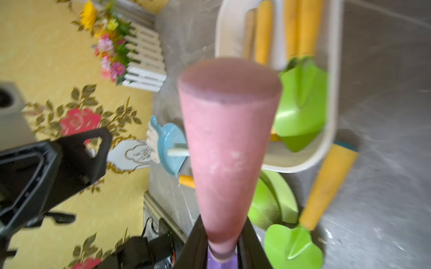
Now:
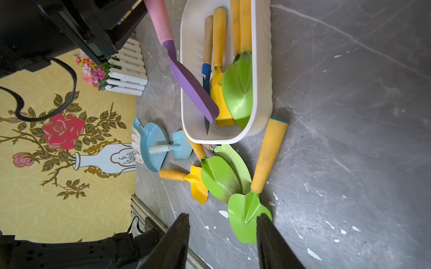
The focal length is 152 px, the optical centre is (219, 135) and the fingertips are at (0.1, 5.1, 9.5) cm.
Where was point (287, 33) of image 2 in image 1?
[364, 36]
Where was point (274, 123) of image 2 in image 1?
[341, 151]
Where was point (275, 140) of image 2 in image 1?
[340, 172]
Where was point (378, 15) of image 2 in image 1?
out of view
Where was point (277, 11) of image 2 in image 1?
[349, 7]
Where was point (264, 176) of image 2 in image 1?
[320, 212]
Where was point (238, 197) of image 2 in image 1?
[282, 229]
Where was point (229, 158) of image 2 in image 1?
[266, 177]
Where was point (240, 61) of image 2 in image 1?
[296, 68]
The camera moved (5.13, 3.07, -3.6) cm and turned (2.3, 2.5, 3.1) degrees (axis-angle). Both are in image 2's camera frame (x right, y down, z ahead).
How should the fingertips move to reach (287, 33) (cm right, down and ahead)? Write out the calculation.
Match in image 1: (364, 36)
Lens distortion: small
Corrected for the turn = (364, 36) rotated by (-2.3, -2.5, -3.1) degrees = (344, 41)
Parallax in x = 344 - 287 = 57 px
Pixels from centre = 344 - 219 = 125 px
Depth = (focal length * move right - pixels from centre * move ahead) / parallax = (152 * 5.13 - 125 * (-3.6)) / 57 = (779.76 - (-450)) / 57 = 1229.76 / 57 = 21.6 cm
Right of the camera ≈ 9.6 cm
Down from the camera ≈ -13.5 cm
From the fingertips = (right, down, depth) - fingertips = (9.6, -13.5, 21.6) - (0.1, 5.1, 9.5) = (9.5, -18.6, 12.1) cm
Would the fingertips close on that exact spot? no
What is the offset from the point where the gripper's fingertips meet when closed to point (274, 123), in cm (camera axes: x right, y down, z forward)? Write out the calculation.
Match in image 1: (341, 151)
Lens distortion: small
Corrected for the turn = (341, 151) rotated by (-2.3, -2.5, -3.1) degrees = (332, 150)
Parallax in x = 332 - 274 = 58 px
Pixels from centre = 332 - 219 = 113 px
Depth = (focal length * move right - pixels from centre * move ahead) / parallax = (152 * 5.13 - 113 * (-3.6)) / 58 = (779.76 - (-406.8)) / 58 = 1186.56 / 58 = 20.5 cm
Right of the camera ≈ 7.3 cm
Down from the camera ≈ -1.5 cm
From the fingertips = (right, down, depth) - fingertips = (7.3, -1.5, 20.5) - (0.1, 5.1, 9.5) = (7.2, -6.6, 11.0) cm
Would the fingertips close on that exact spot? no
